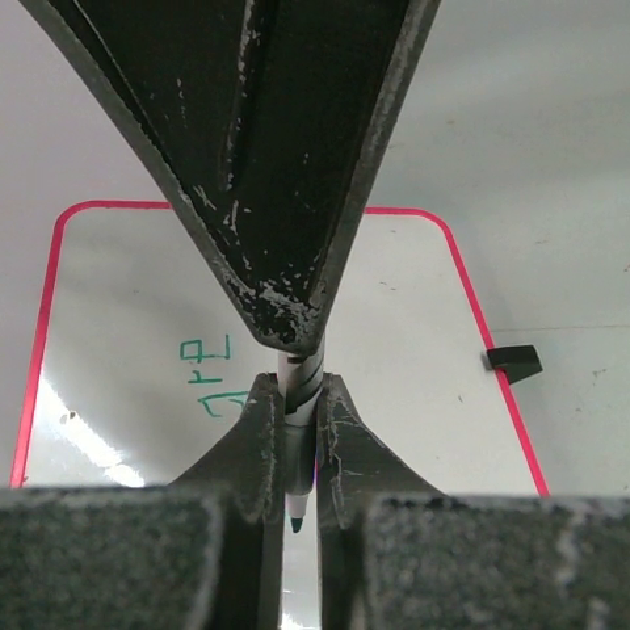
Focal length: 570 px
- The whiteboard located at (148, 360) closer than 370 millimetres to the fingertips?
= yes
